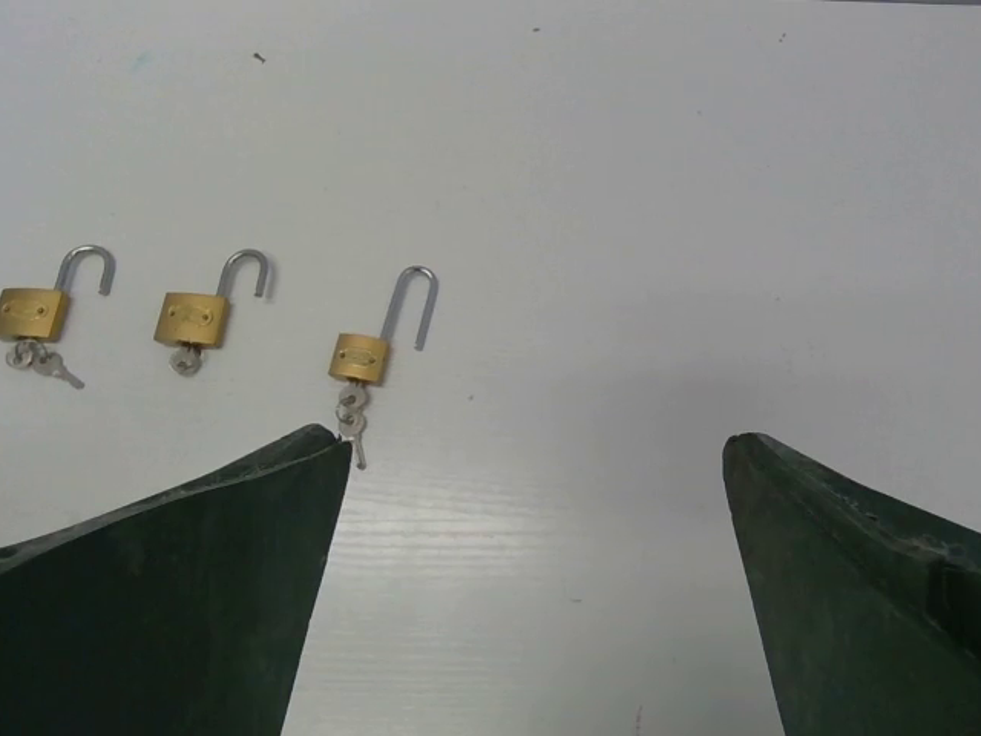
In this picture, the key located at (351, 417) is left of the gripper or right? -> Left.
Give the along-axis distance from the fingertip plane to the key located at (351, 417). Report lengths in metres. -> Approximately 0.140 metres.
